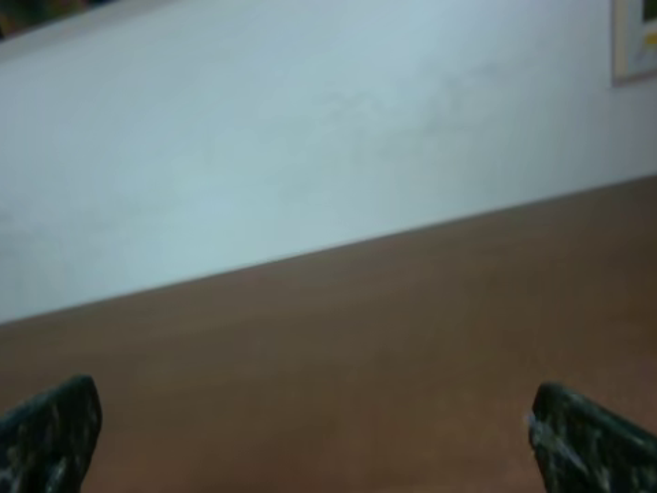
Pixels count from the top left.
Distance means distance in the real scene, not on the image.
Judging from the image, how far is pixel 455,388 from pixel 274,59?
440 mm.

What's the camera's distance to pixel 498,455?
303 mm.

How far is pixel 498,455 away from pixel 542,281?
216 mm.

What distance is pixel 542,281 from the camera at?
460 mm.

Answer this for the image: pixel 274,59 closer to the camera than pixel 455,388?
Nope.

